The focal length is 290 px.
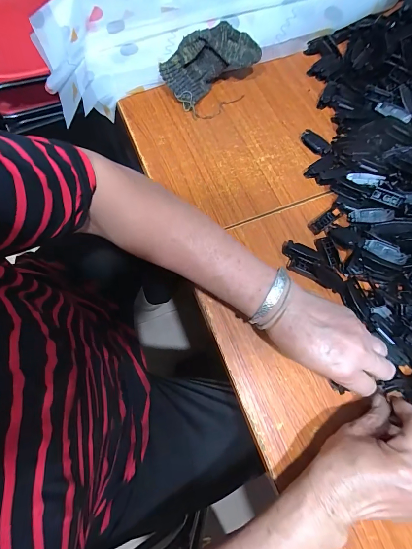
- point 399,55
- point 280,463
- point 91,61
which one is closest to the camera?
point 280,463

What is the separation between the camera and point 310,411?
1.122ft

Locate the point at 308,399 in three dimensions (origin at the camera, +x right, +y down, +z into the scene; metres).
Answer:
(0.116, 0.144, 0.346)

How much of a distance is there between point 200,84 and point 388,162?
0.300 m

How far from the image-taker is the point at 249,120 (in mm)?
455

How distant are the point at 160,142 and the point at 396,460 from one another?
0.458m

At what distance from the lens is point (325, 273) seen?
0.369 metres

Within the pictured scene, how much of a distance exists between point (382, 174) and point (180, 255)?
312 mm

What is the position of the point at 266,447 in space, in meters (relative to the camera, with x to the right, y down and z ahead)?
(0.065, 0.189, 0.329)

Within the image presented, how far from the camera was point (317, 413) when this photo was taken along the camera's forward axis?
1.118ft

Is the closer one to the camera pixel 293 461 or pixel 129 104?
pixel 293 461

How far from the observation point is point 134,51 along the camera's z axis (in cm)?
48.1

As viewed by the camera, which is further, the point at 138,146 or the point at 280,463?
the point at 138,146

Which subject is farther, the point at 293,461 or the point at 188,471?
the point at 188,471

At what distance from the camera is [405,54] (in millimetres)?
429

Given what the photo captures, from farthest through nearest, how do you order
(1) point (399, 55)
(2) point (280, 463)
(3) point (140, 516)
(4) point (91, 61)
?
(4) point (91, 61) → (1) point (399, 55) → (3) point (140, 516) → (2) point (280, 463)

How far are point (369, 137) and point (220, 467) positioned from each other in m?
0.505

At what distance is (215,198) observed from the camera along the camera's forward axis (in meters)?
0.409

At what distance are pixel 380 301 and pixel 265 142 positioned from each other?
0.277 meters

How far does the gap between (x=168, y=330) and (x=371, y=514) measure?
2.366 ft

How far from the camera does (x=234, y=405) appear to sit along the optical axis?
0.460m

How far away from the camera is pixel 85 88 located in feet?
1.572

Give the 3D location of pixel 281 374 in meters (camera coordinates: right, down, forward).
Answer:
(0.087, 0.116, 0.350)
